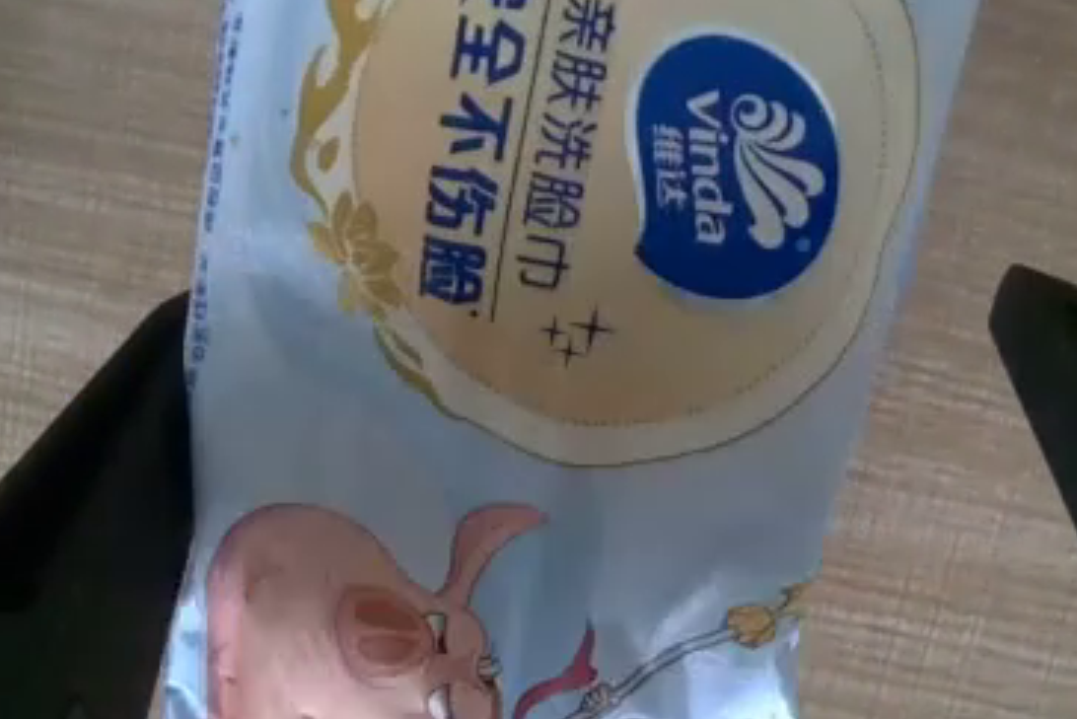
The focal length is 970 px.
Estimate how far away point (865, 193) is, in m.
0.09
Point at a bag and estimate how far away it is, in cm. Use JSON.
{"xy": [587, 66], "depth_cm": 8.3}
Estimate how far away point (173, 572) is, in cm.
9.9
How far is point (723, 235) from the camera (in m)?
0.09
